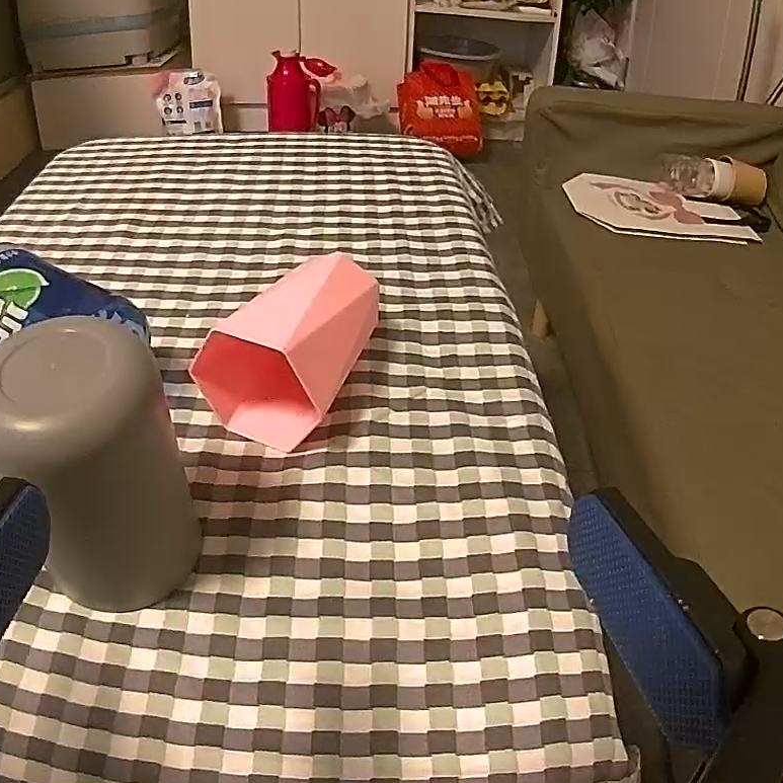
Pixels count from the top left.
1. If the image were flipped left-to-right, on which side of the pink faceted cup @ (288, 345) would the grey cup @ (90, 467) be, right or left?
a. left b. right
b. right
2. For someone opposite the camera, to bring the pink faceted cup @ (288, 345) closer to the grey cup @ (90, 467), should I say move it to your right or left?
a. left b. right
b. right
3. Is it correct to say that the grey cup @ (90, 467) sits nearer to the camera than the pink faceted cup @ (288, 345)?
a. no b. yes
b. yes
